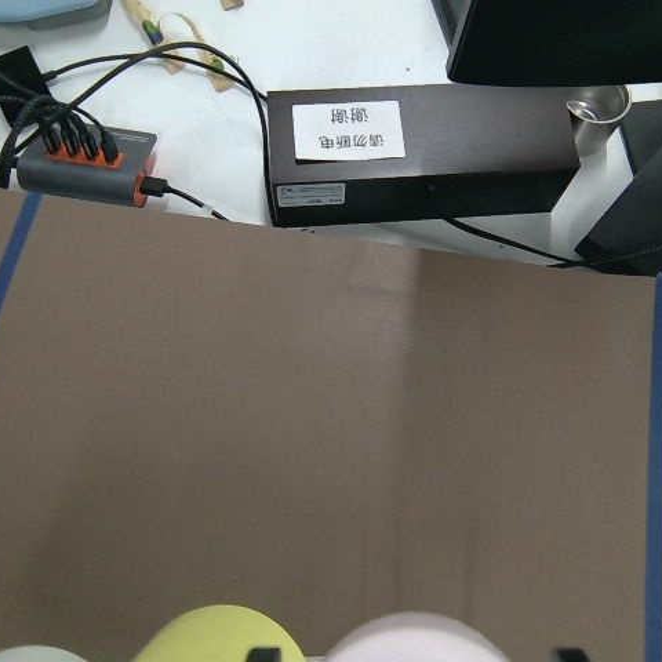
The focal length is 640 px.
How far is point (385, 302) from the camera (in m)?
0.391
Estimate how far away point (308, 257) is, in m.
0.399
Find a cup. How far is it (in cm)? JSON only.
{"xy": [599, 109], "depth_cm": 50.1}
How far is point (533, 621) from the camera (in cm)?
33.8
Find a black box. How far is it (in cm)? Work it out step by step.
Position in the image: (494, 148)
Edges: (270, 159), (573, 147)
Apparent span = sqrt((573 - 270)**2 + (159 - 147)**2) = 303 px
True span ~ 22.3 cm
Depth = focal length * true span / apparent span = 640 * 22.3 / 303 = 47.1 cm
